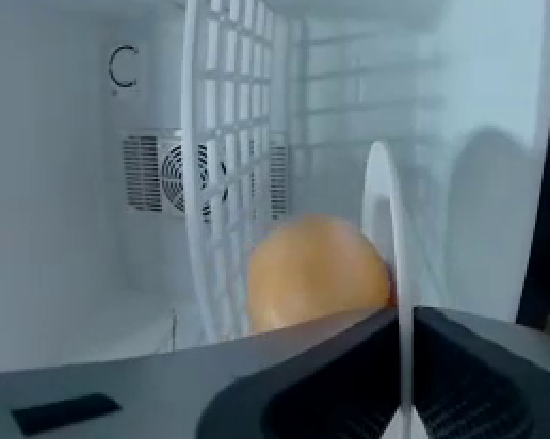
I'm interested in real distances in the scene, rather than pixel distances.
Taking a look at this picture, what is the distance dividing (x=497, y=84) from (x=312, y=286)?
0.466ft

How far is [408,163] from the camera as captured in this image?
1.004 ft

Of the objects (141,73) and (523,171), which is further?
(141,73)

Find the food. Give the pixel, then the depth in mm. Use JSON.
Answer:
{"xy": [310, 271], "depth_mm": 126}

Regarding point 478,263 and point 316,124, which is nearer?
point 478,263

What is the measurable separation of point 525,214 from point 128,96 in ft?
1.277

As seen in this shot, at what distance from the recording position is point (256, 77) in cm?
26.5

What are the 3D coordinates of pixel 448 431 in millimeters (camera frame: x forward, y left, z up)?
(88, -49, -72)

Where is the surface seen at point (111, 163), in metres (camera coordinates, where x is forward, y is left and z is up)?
(0.381, 0.189, 0.057)

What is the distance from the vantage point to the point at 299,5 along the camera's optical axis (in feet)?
0.794

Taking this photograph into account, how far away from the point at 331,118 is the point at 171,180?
0.186 meters

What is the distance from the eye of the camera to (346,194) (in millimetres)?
339

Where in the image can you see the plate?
[391, 233]

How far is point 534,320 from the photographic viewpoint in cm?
13.6

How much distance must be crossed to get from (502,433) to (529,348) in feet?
0.077

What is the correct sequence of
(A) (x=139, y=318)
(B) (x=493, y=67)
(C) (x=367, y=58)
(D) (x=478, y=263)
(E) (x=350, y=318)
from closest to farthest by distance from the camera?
(E) (x=350, y=318) < (B) (x=493, y=67) < (D) (x=478, y=263) < (C) (x=367, y=58) < (A) (x=139, y=318)

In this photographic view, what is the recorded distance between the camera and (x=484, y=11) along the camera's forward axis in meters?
0.132

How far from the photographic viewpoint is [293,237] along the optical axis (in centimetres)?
13.3

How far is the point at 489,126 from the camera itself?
14.9cm
